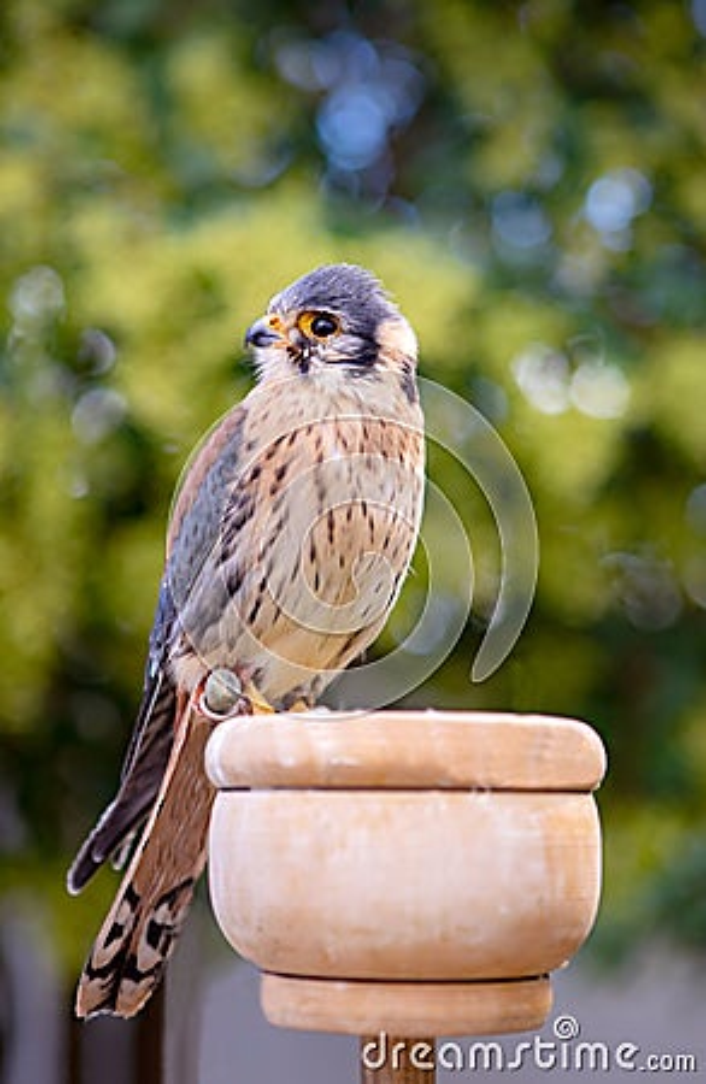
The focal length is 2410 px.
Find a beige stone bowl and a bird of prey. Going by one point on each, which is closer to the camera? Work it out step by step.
Beige stone bowl: pixel (406, 865), depth ≈ 65.9 cm
Bird of prey: pixel (263, 588), depth ≈ 79.8 cm
Comparison: 65.9 < 79.8
Closer to the camera: beige stone bowl
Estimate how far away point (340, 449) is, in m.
0.789
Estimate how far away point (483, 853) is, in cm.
66.3
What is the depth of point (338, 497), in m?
0.792
